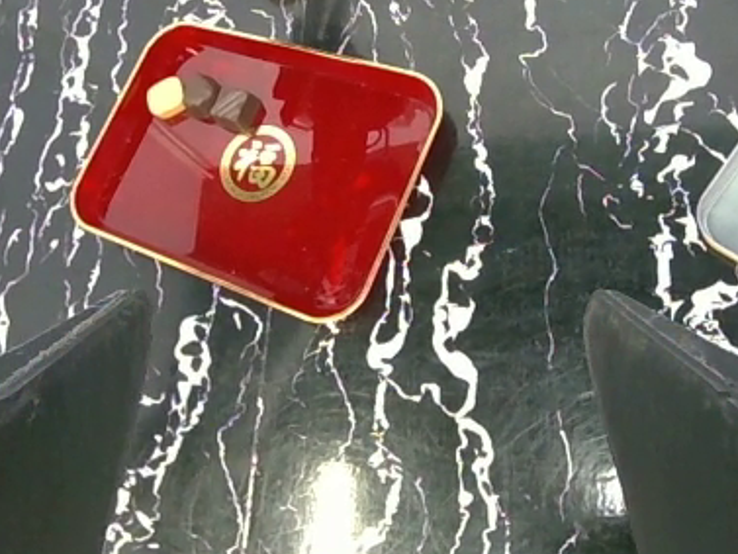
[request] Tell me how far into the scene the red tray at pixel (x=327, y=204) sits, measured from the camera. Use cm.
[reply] It's 48.9 cm away.
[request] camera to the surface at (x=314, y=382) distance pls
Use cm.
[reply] 46.4 cm.
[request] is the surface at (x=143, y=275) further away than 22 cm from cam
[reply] yes
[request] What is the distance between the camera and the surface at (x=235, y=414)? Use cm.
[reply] About 47.4 cm from the camera.
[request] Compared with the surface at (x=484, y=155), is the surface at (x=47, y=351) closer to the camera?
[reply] yes
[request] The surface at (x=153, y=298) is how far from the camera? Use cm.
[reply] 51.7 cm.
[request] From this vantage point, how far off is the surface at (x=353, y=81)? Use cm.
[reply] 50.4 cm or so.
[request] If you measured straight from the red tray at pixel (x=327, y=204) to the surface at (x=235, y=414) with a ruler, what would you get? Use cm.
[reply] roughly 14.1 cm
